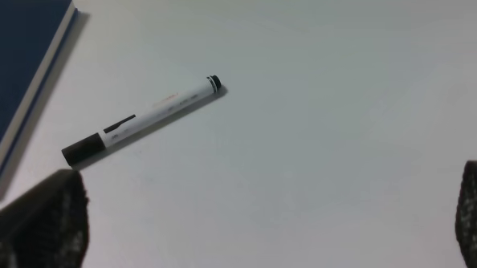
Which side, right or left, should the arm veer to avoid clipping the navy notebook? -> right
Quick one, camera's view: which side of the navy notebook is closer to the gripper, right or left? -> right
